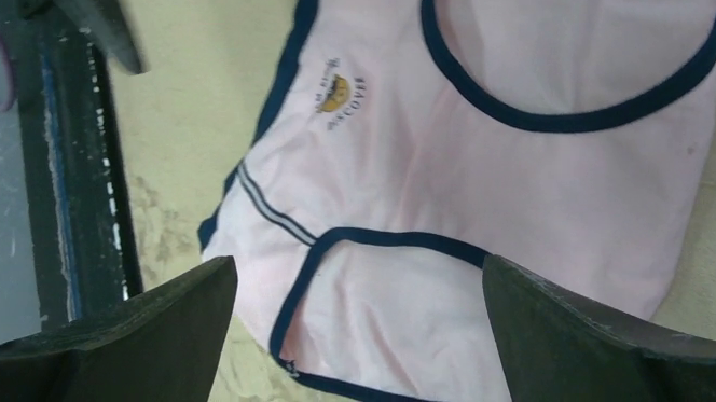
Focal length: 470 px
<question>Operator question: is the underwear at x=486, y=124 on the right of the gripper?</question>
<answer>yes</answer>
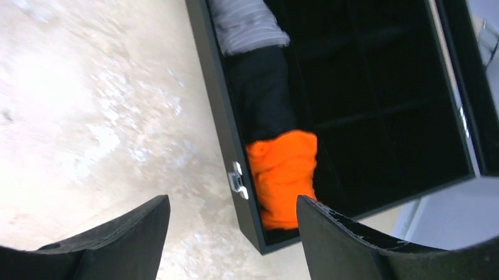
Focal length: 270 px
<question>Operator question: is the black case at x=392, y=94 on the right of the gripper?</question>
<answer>yes</answer>
